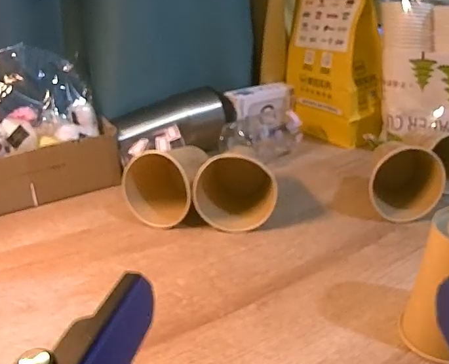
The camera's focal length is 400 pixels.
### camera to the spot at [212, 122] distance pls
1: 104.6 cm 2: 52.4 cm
2

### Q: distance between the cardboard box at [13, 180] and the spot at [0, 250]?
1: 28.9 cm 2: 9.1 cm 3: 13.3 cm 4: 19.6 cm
2

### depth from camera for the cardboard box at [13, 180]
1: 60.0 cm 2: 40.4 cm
2

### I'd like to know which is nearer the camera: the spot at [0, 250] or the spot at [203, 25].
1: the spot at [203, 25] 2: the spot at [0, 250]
2

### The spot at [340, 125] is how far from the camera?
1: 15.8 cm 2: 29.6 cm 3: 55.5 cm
3

